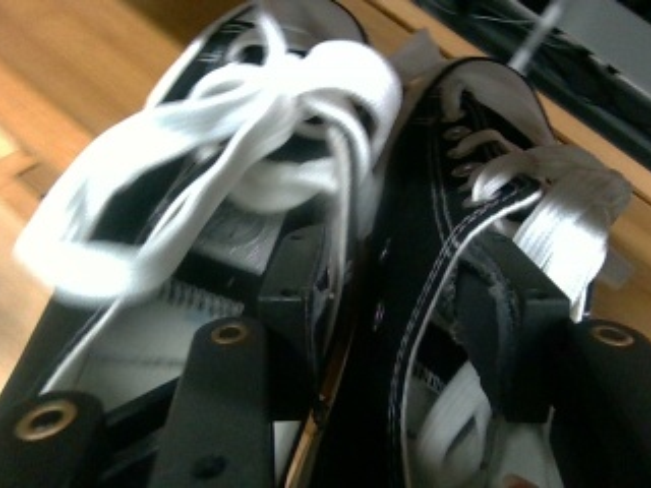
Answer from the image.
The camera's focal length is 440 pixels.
In terms of depth, which comes first from the camera: the surface at 574,82 or the surface at 84,86?
the surface at 84,86

Guess how far the surface at 49,116 is from the lens.
approximately 0.183 m

Estimate depth: the surface at 619,68.
approximately 1.226 m

Estimate the camera's range to the surface at 149,70.
approximately 0.212 m

